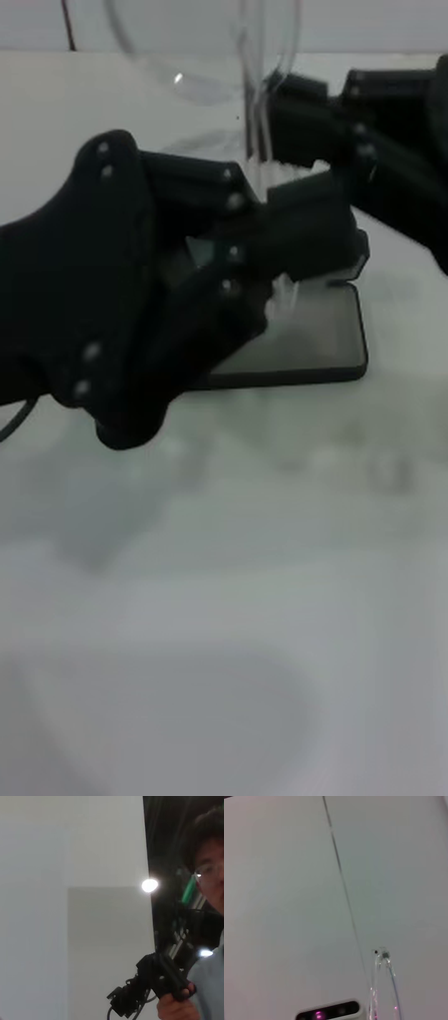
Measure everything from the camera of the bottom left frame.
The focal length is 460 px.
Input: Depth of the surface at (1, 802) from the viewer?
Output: about 216 centimetres
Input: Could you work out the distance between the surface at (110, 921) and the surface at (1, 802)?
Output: about 78 centimetres
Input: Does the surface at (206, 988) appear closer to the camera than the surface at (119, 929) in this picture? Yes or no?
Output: yes
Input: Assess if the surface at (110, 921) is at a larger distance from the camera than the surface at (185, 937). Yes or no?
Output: yes
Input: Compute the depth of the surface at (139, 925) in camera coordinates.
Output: about 198 centimetres
